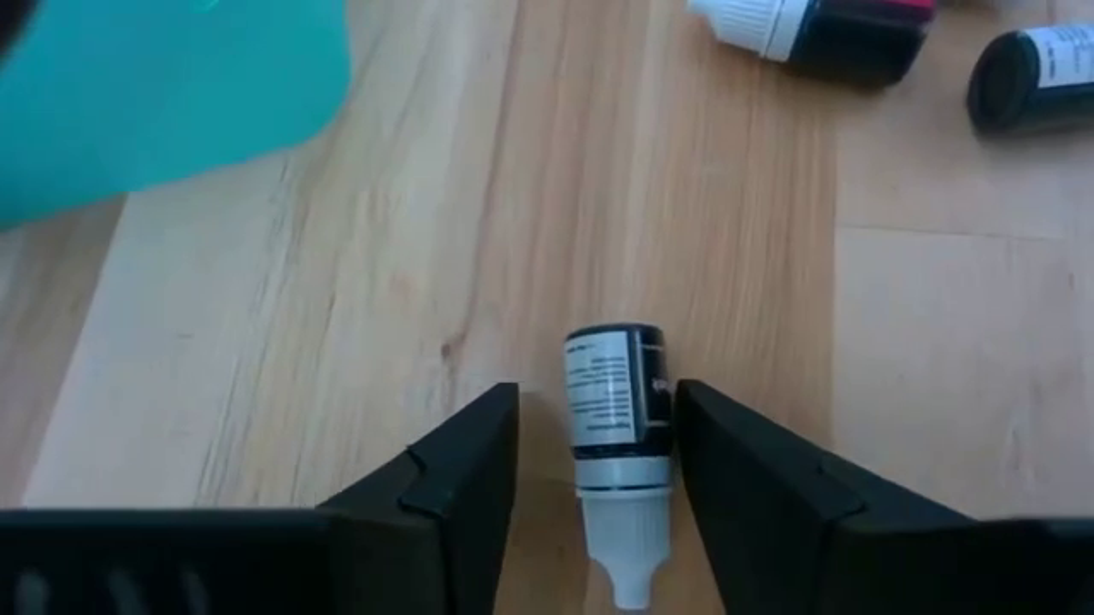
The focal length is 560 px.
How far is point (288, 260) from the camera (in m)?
0.133
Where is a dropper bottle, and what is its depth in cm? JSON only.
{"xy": [617, 385], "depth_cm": 9.7}
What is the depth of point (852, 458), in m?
0.105
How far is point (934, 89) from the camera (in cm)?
12.1
